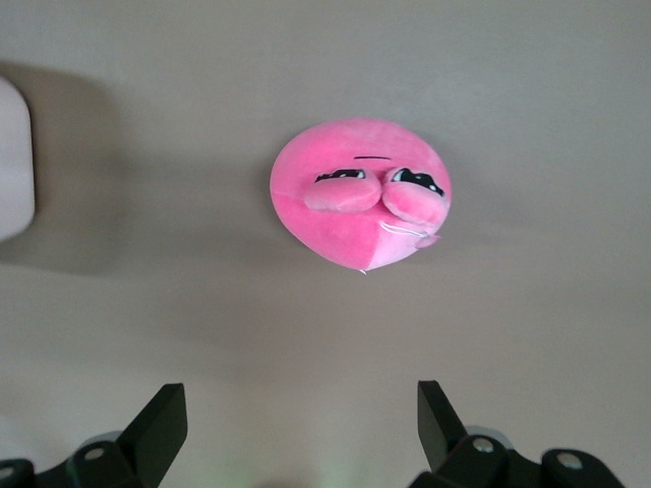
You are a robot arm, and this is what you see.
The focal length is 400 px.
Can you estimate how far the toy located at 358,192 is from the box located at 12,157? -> roughly 41.7cm
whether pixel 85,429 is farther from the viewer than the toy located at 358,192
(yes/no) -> yes
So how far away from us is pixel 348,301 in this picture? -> roughly 52.5cm
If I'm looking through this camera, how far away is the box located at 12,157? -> roughly 44.7cm
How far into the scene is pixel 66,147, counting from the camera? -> roughly 48.6cm
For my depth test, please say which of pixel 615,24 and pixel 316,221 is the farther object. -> pixel 615,24
